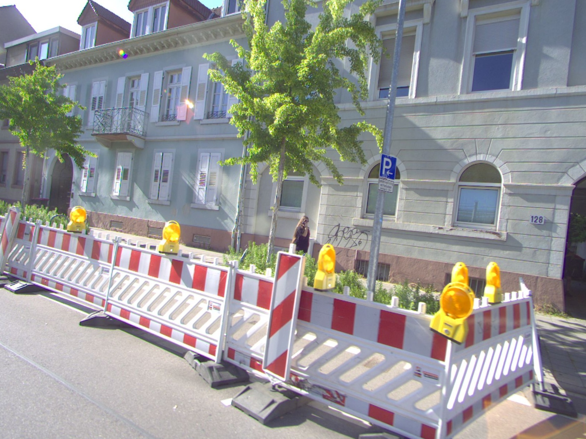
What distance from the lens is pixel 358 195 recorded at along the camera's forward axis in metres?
11.1

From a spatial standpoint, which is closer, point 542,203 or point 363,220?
point 542,203

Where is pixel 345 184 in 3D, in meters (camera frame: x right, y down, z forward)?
(1.67, -1.06, 11.34)

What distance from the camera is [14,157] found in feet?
75.5

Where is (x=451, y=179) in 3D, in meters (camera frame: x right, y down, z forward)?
(4.31, -1.05, 9.73)

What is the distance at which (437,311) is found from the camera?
6.01 meters

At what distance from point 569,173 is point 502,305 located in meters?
7.07

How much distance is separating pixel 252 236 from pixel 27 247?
25.3ft

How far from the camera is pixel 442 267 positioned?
380 inches

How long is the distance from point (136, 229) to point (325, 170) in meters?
9.57

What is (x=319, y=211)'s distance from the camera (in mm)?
11746

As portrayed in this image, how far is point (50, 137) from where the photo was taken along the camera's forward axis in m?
15.0

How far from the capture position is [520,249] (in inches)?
346

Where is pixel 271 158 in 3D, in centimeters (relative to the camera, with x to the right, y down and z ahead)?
(-53, -143, 892)

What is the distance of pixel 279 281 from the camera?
6909 millimetres

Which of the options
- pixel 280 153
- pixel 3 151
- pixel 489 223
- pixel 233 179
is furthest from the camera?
pixel 3 151

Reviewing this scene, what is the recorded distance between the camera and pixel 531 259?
8.66 meters

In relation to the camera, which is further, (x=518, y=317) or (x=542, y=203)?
(x=542, y=203)

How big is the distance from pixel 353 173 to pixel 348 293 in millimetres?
4912

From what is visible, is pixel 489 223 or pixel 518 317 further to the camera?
pixel 489 223

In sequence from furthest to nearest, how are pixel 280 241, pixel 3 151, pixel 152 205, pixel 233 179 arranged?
pixel 3 151, pixel 152 205, pixel 233 179, pixel 280 241

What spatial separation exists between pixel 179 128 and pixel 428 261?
11.3 metres

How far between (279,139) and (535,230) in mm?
6555
